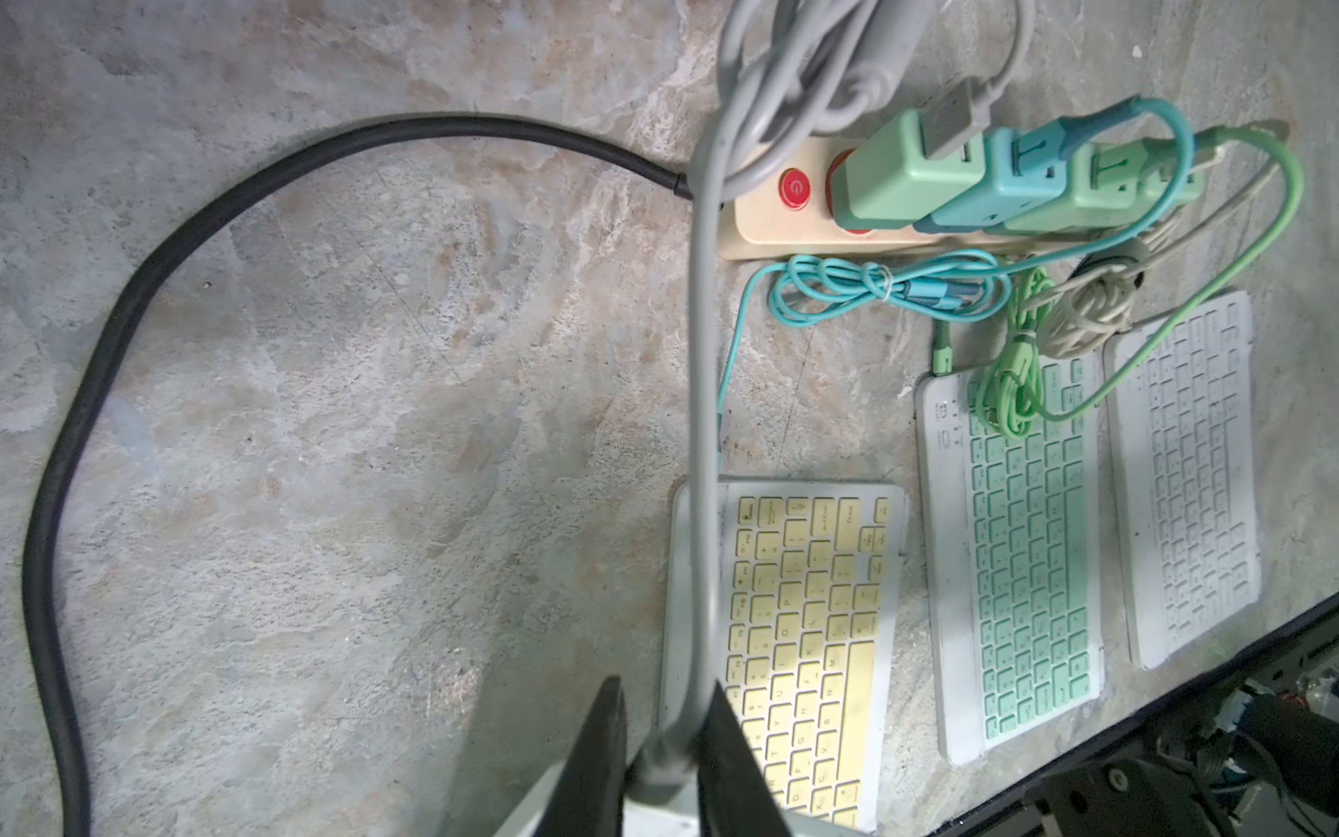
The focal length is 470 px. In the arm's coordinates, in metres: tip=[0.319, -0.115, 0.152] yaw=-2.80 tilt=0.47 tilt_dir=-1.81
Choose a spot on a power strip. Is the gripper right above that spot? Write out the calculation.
Power strip: pixel (778, 219)
Going straight down, the gripper lands at: (660, 693)
Offset right in the image ~ 0.091 m
Offset up in the image ~ 0.132 m
Image right, in the arm's axes = (cos(yaw), sin(yaw)) = (cos(-2.80), sin(-2.80)) = (-0.942, -0.335)
Image up, in the arm's axes = (-sin(yaw), cos(yaw)) = (0.335, -0.942)
Move = offset right * image right + offset up * image up = 0.091 * (-0.942, -0.335) + 0.132 * (0.335, -0.942) = (-0.042, -0.155) m
Goal = tip + move = (0.319, -0.115) + (-0.042, -0.155) = (0.277, -0.270) m
Distance to move = sqrt((-0.042)**2 + (-0.155)**2) = 0.161 m
Lined up (within 0.02 m)? 0.161 >= 0.02, so no
